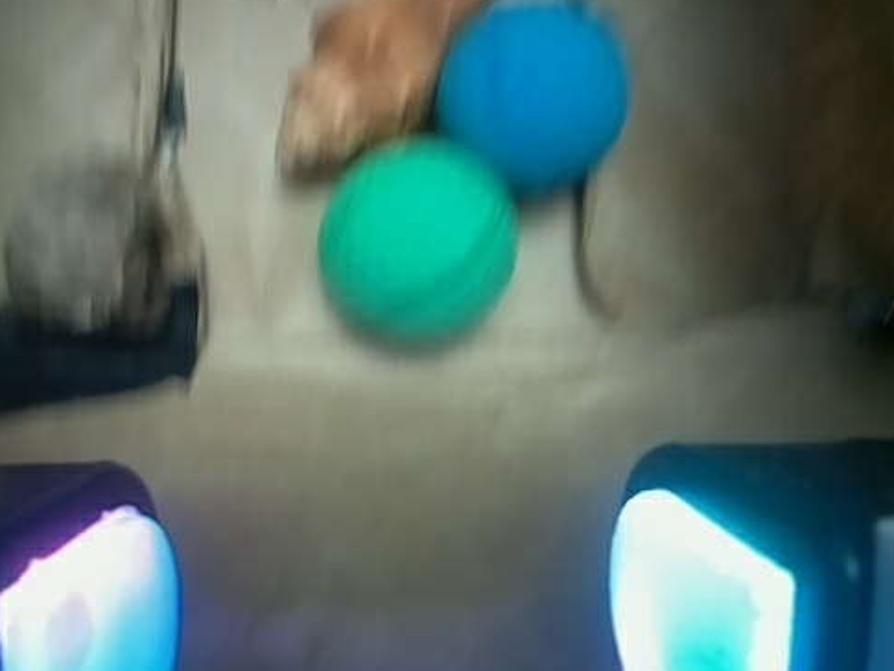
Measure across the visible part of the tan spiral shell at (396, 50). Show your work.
Real size ≈ 2.6 cm
Opposite edges: (328, 10), (438, 75)
Size in pixels = √((438 - 328)² + (75 - 10)²) = 128 px
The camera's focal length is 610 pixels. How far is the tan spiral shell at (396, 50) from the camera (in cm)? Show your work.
Depth = focal length · real size / size in pixels = 610 · 2.6 / 128 = 12.4 cm
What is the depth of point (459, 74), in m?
0.12
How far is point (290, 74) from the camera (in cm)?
14.0
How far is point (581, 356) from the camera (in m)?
0.14
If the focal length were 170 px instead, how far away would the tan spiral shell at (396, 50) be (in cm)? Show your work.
Depth = focal length · real size / size in pixels = 170 · 2.6 / 128 = 3.5 cm
